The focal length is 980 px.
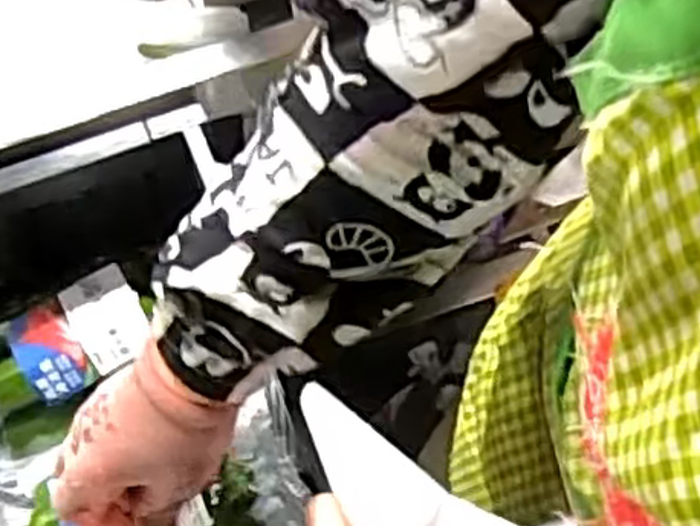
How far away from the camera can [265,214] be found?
0.410 meters

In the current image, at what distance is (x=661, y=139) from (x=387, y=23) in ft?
0.488

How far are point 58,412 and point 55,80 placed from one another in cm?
19.8

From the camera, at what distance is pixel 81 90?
1.807ft

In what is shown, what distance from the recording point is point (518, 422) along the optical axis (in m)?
0.559

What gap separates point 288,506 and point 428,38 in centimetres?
33.8

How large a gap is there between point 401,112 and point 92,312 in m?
0.270

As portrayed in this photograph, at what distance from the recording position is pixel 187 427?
0.448 meters

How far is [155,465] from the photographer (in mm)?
460

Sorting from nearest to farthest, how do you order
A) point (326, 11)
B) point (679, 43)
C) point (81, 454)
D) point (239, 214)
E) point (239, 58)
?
point (679, 43)
point (326, 11)
point (239, 214)
point (81, 454)
point (239, 58)

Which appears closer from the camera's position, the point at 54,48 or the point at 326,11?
the point at 326,11

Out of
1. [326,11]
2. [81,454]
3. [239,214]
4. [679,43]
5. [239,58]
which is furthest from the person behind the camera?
[239,58]

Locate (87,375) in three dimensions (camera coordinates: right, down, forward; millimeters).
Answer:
(-155, 66, 564)

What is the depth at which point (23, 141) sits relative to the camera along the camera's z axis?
1.723 feet

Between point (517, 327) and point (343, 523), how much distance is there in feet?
0.831

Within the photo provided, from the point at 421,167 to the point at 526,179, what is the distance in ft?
0.132

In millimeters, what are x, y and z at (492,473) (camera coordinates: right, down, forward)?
(82, 122, 577)

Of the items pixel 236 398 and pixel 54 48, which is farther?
pixel 54 48

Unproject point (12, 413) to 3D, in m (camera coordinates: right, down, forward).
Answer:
(-0.206, 0.091, 0.577)

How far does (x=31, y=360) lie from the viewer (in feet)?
1.838

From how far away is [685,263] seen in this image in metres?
0.235

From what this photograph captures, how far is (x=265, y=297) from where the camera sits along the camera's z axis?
0.418 metres
